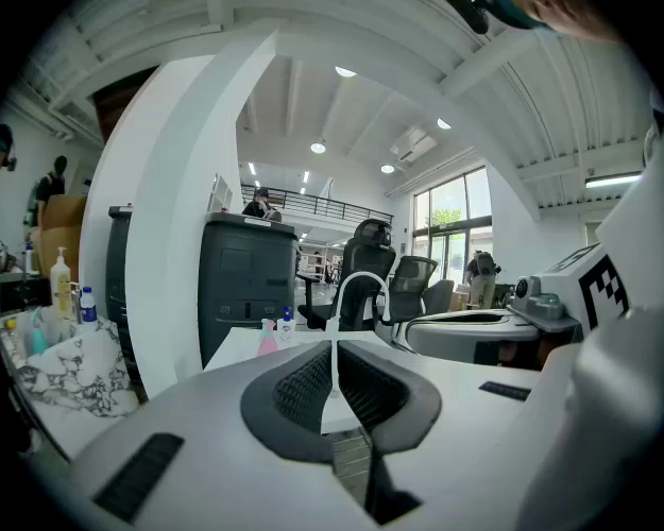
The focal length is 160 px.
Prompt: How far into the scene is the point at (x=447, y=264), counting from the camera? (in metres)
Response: 4.83m

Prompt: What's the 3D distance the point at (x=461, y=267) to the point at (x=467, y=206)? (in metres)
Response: 1.98m

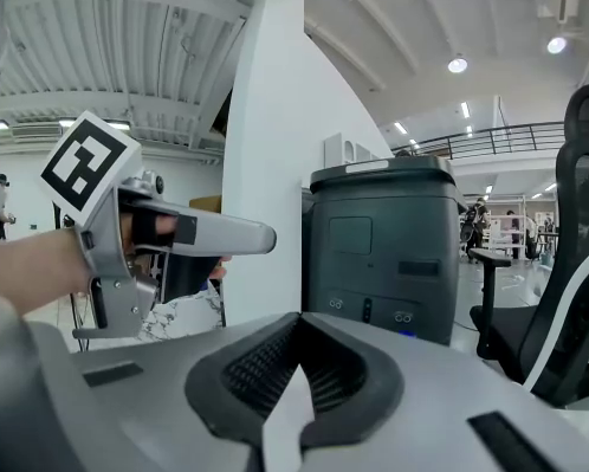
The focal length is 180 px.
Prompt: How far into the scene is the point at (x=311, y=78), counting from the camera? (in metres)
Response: 1.56m

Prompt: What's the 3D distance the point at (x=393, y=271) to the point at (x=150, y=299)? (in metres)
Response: 0.55m

